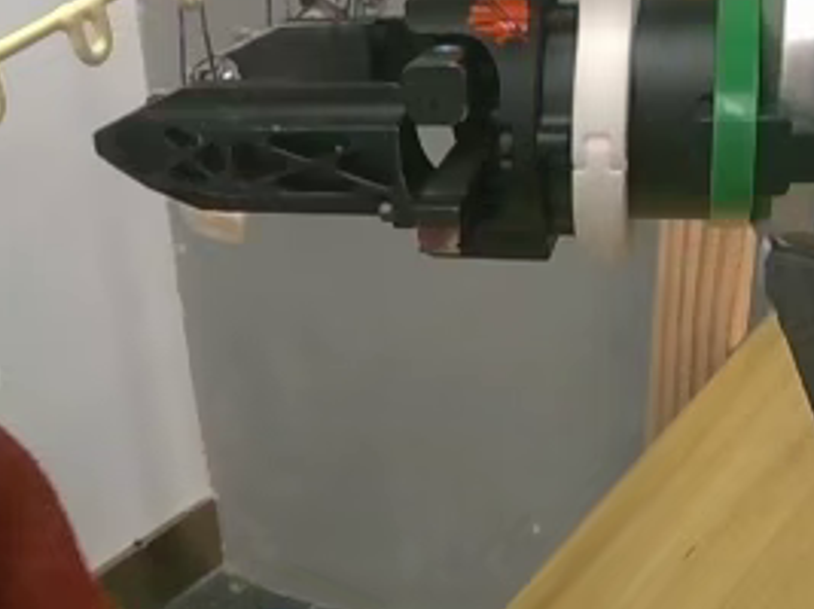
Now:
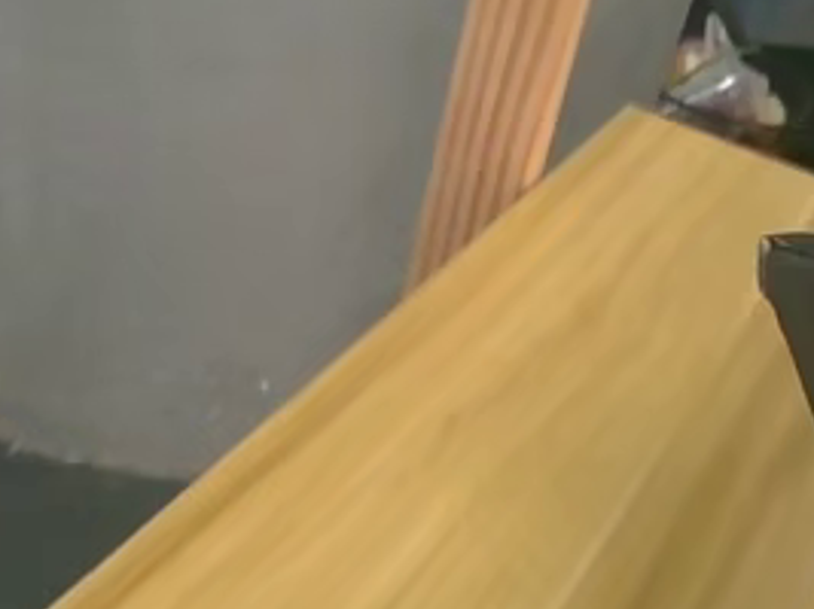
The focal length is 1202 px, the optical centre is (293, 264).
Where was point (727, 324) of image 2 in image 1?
out of view
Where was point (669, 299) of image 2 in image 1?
out of view
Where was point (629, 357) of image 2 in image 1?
out of view
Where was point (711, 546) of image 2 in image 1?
out of view
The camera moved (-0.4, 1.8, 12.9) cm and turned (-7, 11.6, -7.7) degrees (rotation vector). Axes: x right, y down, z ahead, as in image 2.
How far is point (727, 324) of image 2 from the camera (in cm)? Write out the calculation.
In image 1: out of view, so can't triangulate
Depth ≈ 45.8 cm
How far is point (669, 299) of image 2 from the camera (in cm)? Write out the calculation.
In image 1: out of view, so can't triangulate
Depth ≈ 46.7 cm
